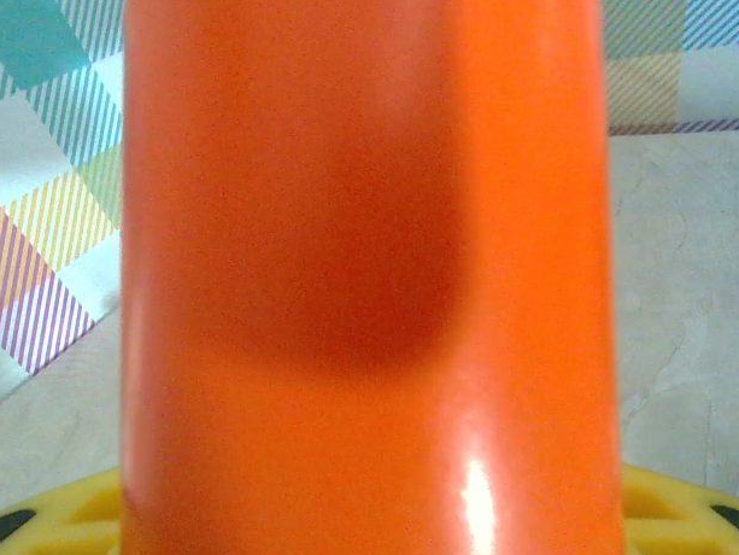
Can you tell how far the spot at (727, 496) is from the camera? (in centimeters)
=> Looks like 6.3 cm.
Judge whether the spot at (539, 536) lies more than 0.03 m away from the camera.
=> yep
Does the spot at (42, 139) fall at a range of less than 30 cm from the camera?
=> nope
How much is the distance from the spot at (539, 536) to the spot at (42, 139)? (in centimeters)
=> About 62.6 cm, straight-line.
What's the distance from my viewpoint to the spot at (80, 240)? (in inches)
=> 21.8 in from the camera.
